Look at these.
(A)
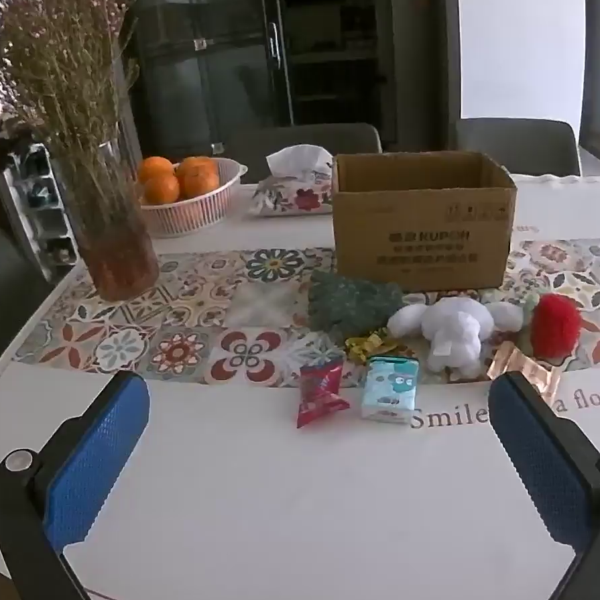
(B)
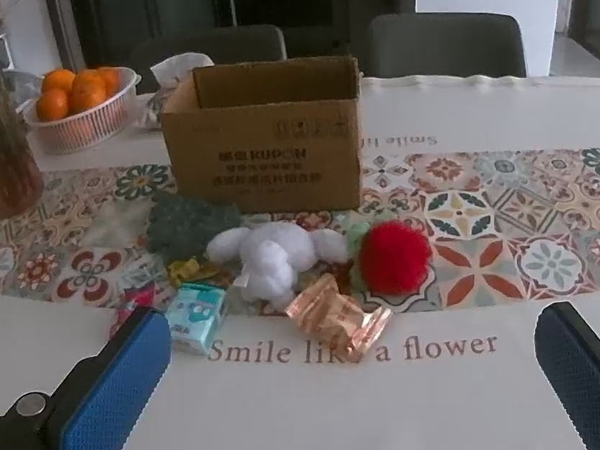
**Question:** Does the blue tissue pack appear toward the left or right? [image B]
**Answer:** Left.

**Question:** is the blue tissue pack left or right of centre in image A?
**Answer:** Right.

